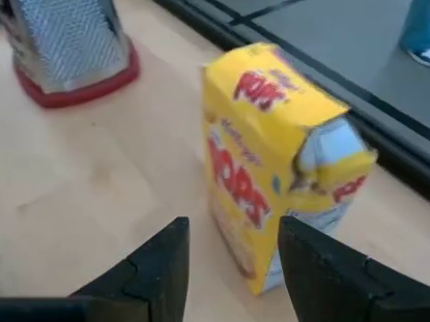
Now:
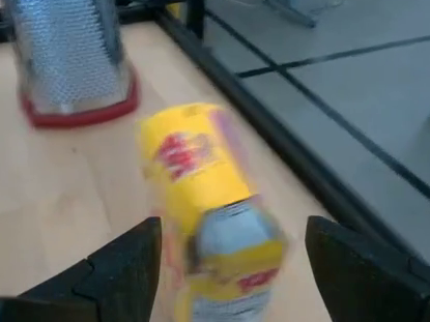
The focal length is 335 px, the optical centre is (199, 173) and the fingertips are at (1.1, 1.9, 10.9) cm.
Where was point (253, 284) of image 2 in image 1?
[346, 192]
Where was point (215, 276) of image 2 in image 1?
[313, 189]
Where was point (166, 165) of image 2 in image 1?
[249, 99]
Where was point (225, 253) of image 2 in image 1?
[326, 164]
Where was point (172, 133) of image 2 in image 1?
[246, 71]
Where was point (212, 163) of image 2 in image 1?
[297, 90]
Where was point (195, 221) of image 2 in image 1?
[299, 139]
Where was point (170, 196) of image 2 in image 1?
[265, 125]
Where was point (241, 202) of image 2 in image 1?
[337, 118]
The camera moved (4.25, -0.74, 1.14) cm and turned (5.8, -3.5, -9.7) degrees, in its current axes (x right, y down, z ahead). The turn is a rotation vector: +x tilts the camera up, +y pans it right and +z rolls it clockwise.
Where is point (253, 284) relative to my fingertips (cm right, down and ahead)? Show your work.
Same point in image 1: (346, 192)
Lens distortion: small
Corrected for the turn = (346, 192) rotated by (-5.8, 3.5, 9.7) degrees = (365, 255)
Disparity in x = 365 - 253 = 112 px
Pixels from centre = 365 - 199 = 166 px
Depth = (focal length * move right - pixels from centre * move ahead) / disparity = (335 * 4.25 - 166 * 1.14) / 112 = (1423.75 - 189.24) / 112 = 1234.51 / 112 = 11.0 cm
Right of the camera = (x - centre x) * depth / focal length = (253 - 199) * 11.0 / 335 = 1.8 cm
Down from the camera = (y - centre y) * depth / focal length = (284 - 173) * 11.0 / 335 = 3.6 cm
Offset = (right, down, depth) - fingertips = (1.8, 3.6, 11.0) - (1.1, 1.9, 10.9) = (0.7, 1.7, 0.1) cm
Between the fingers? maybe
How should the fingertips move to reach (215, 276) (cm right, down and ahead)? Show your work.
Same point in image 1: (313, 189)
Lens distortion: small
Corrected for the turn = (313, 189) rotated by (-5.8, 3.5, 9.7) degrees = (330, 245)
Disparity in x = 330 - 215 = 115 px
Pixels from centre = 330 - 199 = 131 px
Depth = (focal length * move right - pixels from centre * move ahead) / disparity = (335 * 4.25 - 131 * 1.14) / 115 = (1423.75 - 149.34) / 115 = 1274.41 / 115 = 11.1 cm
Right of the camera = (x - centre x) * depth / focal length = (215 - 199) * 11.1 / 335 = 0.5 cm
Down from the camera = (y - centre y) * depth / focal length = (276 - 173) * 11.1 / 335 = 3.4 cm
Offset = (right, down, depth) - fingertips = (0.5, 3.4, 11.1) - (1.1, 1.9, 10.9) = (-0.6, 1.5, 0.2) cm
Between the fingers? maybe
